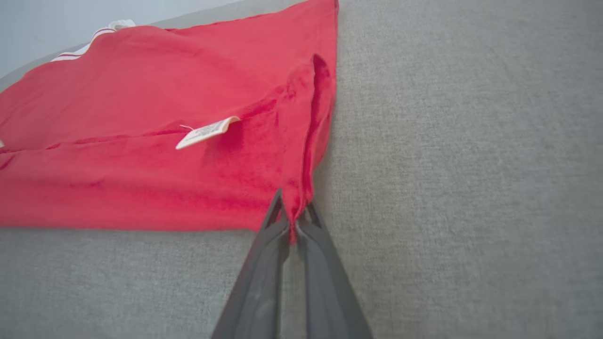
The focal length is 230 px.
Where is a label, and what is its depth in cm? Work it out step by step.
Position in the image: (207, 132)
Endpoints: (179, 142), (240, 119)
Size in the image = sqrt((240 - 179)**2 + (142 - 119)**2) = 65 px
True size ~ 4.3 cm
Distance = focal length * true size / size in the image = 230 * 4.3 / 65 = 15.2 cm
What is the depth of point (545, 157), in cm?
11.5
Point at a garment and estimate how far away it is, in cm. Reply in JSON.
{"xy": [141, 141], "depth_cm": 17.4}
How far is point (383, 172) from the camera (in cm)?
12.8
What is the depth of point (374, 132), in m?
0.141
